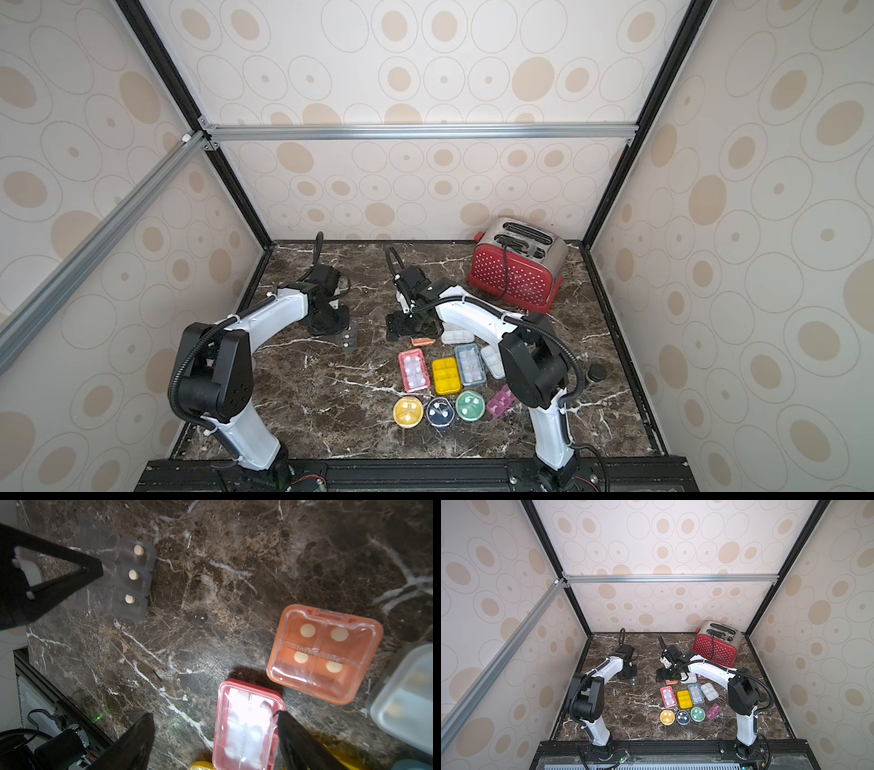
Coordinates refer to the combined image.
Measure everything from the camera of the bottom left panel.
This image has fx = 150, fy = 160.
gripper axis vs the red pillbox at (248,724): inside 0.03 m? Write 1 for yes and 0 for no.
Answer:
0
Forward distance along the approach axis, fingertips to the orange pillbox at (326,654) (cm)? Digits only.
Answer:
4.5
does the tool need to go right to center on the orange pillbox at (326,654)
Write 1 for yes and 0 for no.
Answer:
1
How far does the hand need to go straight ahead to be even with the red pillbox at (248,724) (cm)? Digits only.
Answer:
4.2
